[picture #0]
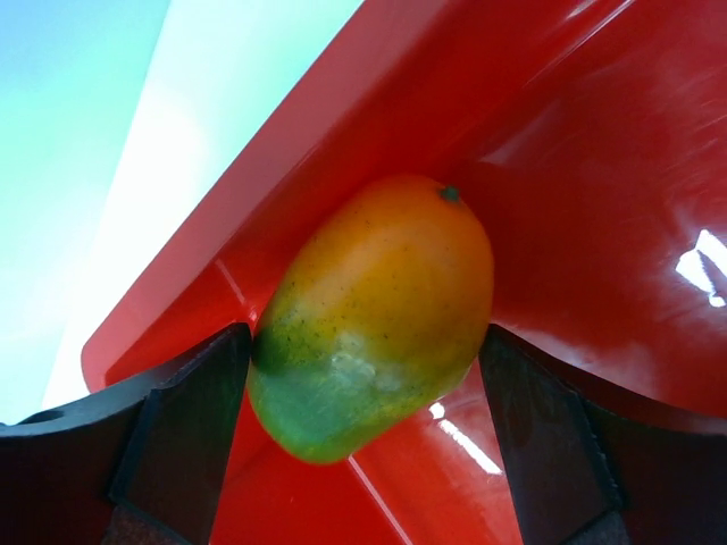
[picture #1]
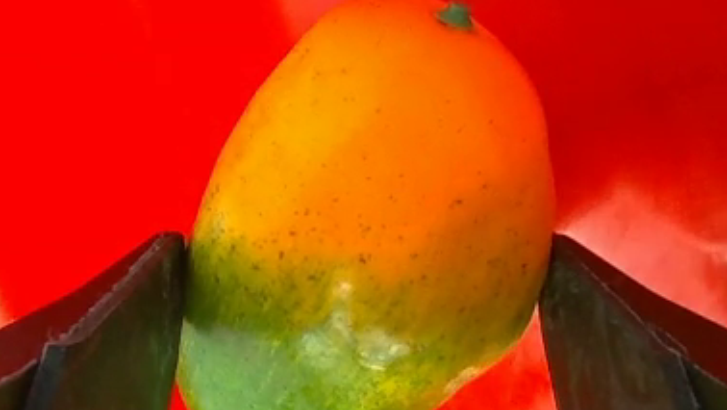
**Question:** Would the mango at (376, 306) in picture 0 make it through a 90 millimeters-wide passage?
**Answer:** Yep.

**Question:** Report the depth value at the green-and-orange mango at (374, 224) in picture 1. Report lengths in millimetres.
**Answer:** 115

